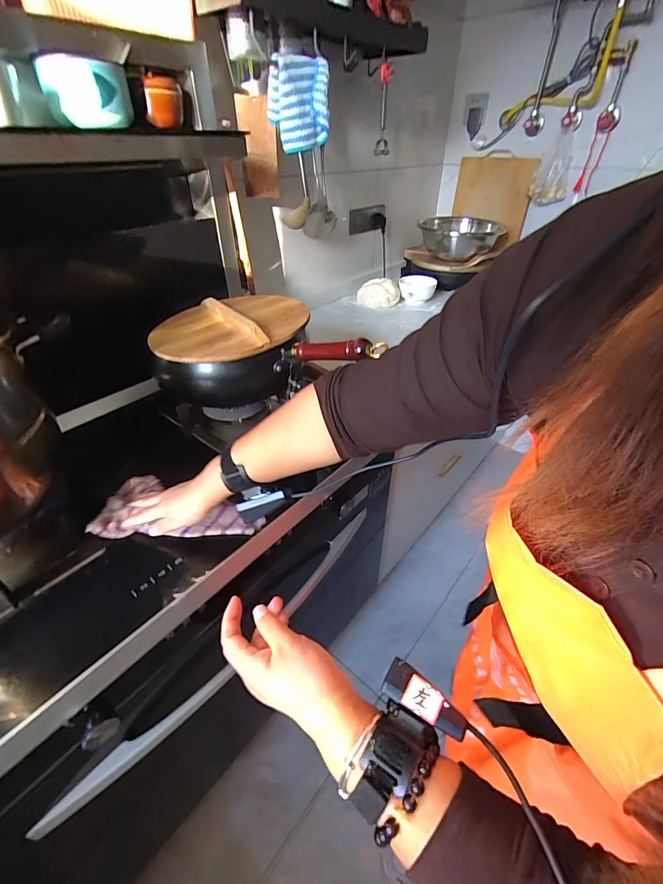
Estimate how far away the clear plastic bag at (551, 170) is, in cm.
125.6
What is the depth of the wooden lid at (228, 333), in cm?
67.7
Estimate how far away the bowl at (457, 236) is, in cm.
141.4
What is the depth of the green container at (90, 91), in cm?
66.6
